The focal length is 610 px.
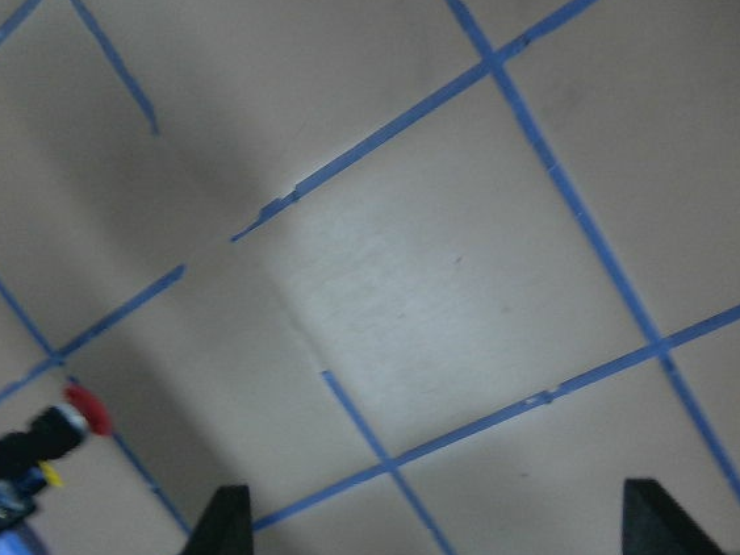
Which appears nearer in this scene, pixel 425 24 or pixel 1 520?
pixel 1 520

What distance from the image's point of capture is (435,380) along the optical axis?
19.70 inches

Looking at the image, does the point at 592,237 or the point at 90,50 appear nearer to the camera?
the point at 592,237

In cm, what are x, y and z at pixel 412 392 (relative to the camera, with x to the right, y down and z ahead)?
(3.5, 9.6, 51.0)

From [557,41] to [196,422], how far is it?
44.9 cm

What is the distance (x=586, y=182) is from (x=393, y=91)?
0.499 feet

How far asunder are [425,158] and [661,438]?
0.929 feet

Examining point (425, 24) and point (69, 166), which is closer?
point (425, 24)

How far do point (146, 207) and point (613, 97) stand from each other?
377 mm

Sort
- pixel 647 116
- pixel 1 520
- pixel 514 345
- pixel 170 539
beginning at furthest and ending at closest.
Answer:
pixel 170 539 > pixel 514 345 > pixel 647 116 > pixel 1 520

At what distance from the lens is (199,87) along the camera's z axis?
47.5 cm

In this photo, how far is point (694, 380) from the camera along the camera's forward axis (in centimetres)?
44.4

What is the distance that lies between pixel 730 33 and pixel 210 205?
15.47 inches

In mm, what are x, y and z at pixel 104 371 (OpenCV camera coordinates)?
(-253, 89, 589)

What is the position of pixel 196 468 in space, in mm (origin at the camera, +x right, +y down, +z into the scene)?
(-168, 185, 597)

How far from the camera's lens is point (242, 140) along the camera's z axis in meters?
0.480

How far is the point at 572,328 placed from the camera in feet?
1.498

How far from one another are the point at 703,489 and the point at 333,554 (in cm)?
33.5

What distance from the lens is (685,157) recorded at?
40.0 cm

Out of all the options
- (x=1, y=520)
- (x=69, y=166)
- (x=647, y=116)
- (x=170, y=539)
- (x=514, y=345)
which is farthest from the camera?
(x=170, y=539)

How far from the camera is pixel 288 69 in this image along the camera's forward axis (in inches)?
17.84

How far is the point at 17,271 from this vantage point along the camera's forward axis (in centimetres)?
57.9

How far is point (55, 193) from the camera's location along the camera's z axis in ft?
1.775
